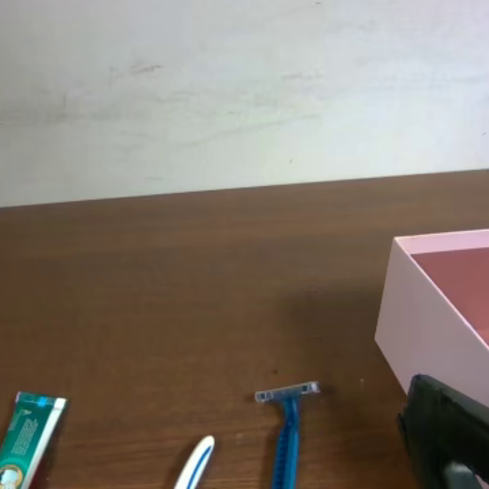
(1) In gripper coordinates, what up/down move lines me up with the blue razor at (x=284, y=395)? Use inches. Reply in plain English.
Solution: The TCP, moving up or down in the end effector's frame to center on the blue razor at (x=284, y=395), needs to go 5.9 in down.
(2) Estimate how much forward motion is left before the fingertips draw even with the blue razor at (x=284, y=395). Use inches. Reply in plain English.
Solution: In the pointing direction, the distance still to close between the jaws and the blue razor at (x=284, y=395) is 5.9 in.
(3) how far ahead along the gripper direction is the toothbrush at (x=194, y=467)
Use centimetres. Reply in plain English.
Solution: The approach depth from the fingertips to the toothbrush at (x=194, y=467) is about 10.1 cm.
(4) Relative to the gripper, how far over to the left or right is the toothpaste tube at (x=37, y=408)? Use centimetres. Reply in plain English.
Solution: Relative to the jaws, the side-to-side position of the toothpaste tube at (x=37, y=408) is 10.6 cm to the left.
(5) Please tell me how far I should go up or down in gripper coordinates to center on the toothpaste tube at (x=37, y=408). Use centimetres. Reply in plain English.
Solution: For the arm to point straight at the toothpaste tube at (x=37, y=408), its up/down shift in the end effector's frame is 15.9 cm down.
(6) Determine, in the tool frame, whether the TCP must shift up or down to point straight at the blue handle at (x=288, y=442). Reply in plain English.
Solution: In the gripper frame, the vertical direction toward the blue handle at (x=288, y=442) is down.
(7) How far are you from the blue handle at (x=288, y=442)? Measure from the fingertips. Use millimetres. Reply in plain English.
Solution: The Euclidean distance from the gripper fingertips to the blue handle at (x=288, y=442) is 200 mm.
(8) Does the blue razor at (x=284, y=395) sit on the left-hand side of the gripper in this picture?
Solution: Nope
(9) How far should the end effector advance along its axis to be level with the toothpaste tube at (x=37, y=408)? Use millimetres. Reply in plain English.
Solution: In the gripper's forward direction, the gap from the tips to the toothpaste tube at (x=37, y=408) measures 149 mm.
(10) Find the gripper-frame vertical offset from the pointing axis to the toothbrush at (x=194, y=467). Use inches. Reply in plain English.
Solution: The up/down move of the end effector in its own frame that lines it up with the toothbrush at (x=194, y=467) is 6.1 in down.
